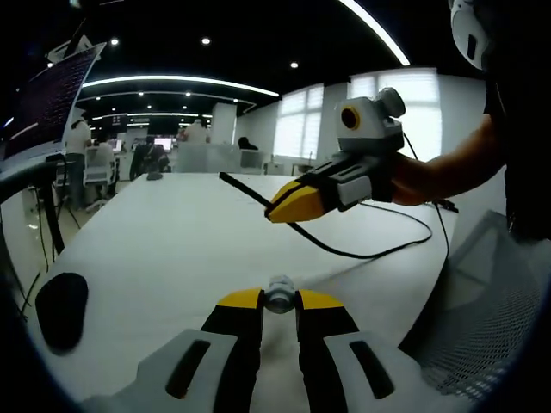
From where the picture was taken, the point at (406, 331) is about 12.6 cm away.
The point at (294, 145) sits 416.6 cm from the camera.
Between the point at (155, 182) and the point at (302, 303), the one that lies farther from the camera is the point at (155, 182).
